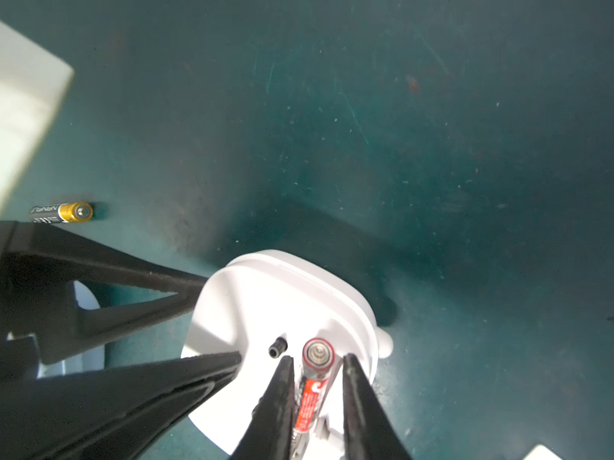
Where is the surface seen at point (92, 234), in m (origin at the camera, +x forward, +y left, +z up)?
(0.207, 0.171, -0.003)

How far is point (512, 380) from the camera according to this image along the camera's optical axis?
12.8 cm

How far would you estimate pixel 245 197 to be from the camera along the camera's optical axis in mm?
163

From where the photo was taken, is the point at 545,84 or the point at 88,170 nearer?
the point at 545,84

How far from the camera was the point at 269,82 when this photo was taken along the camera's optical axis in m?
0.153

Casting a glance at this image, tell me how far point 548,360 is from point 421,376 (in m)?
0.059

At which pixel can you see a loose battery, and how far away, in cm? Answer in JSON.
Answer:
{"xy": [63, 213], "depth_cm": 20.3}

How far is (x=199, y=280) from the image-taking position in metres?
0.144

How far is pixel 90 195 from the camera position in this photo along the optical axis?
205 millimetres

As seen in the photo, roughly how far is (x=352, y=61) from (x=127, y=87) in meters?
0.161

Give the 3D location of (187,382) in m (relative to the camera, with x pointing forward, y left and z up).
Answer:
(0.099, 0.045, -0.054)

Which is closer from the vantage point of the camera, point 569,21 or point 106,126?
point 569,21

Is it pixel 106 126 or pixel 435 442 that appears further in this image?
pixel 106 126

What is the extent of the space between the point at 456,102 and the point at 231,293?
0.460 ft

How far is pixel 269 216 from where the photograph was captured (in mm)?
160

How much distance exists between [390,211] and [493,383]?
0.312 ft

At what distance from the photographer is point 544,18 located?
11.6 centimetres

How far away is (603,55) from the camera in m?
0.110
